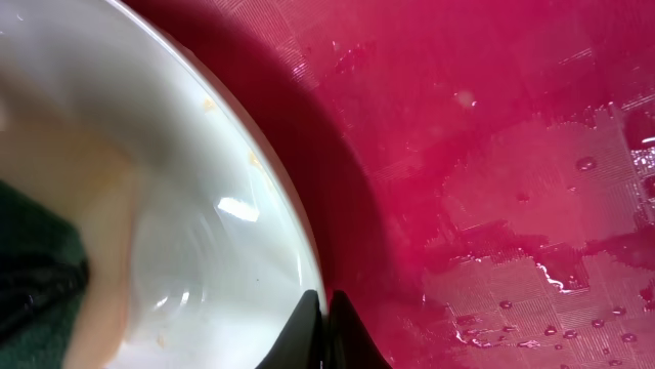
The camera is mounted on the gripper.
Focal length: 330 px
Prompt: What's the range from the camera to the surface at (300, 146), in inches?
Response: Approximately 3.4 in.

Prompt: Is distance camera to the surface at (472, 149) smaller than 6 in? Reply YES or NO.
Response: YES

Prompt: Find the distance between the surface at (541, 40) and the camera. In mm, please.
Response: Around 66 mm.

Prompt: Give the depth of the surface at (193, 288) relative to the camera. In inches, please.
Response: 4.6 in from the camera.

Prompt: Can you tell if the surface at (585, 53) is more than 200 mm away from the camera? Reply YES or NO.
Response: NO

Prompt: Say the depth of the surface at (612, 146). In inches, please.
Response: It's about 2.8 in away.

